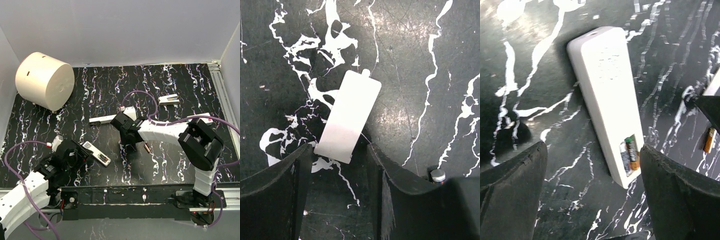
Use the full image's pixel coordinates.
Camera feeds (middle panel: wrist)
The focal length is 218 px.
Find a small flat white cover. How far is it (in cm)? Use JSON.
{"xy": [349, 116], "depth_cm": 14.3}
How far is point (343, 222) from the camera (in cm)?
17.7
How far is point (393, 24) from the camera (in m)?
0.127
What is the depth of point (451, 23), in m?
0.128
